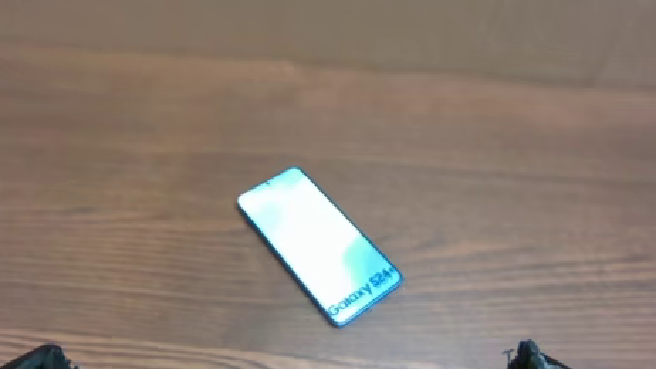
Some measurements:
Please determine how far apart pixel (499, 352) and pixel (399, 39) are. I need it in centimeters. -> My estimate is 37.2 centimeters.
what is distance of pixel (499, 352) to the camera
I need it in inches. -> Somewhere near 14.5 inches.
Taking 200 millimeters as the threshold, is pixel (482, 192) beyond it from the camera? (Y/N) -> Y.
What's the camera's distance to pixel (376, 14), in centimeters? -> 54.9 centimeters.
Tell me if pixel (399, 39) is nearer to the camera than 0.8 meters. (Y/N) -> Y.
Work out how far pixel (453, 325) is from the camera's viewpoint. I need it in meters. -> It's roughly 0.380 meters from the lens.
